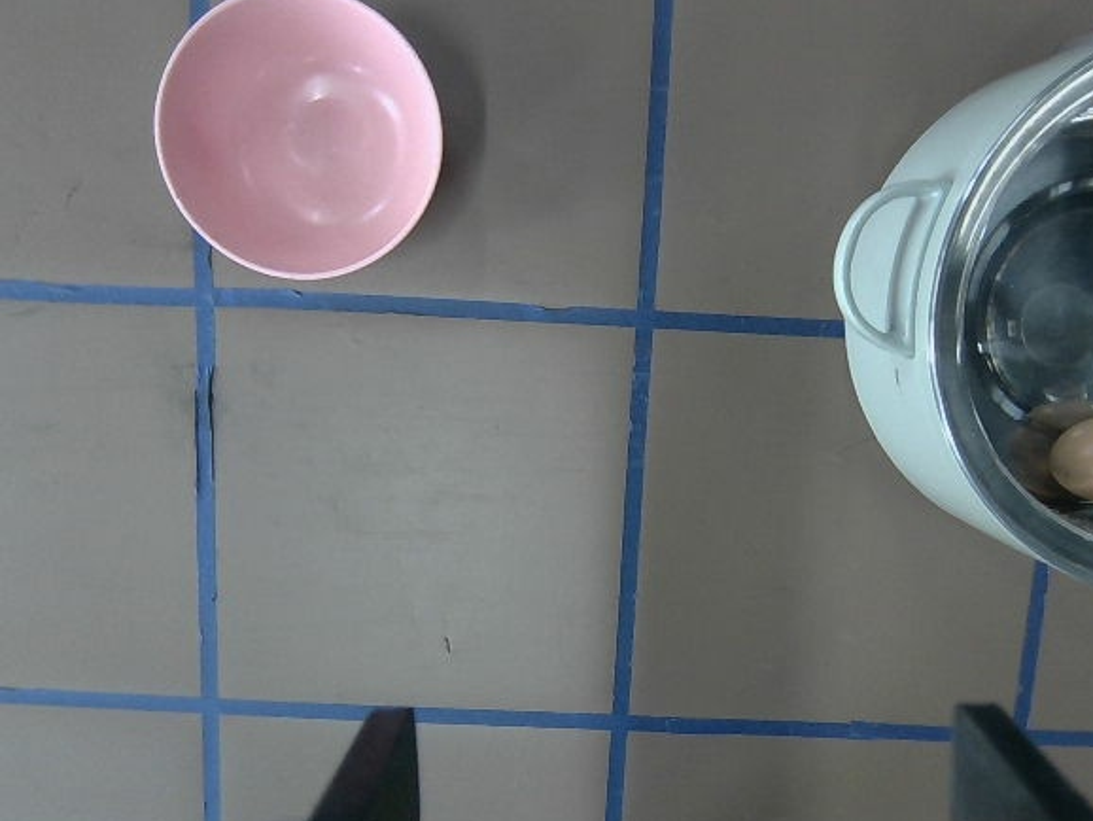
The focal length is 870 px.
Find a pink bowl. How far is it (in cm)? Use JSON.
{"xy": [295, 104], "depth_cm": 45.3}
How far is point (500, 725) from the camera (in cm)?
51.7
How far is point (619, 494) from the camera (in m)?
0.497
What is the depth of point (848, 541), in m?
0.504
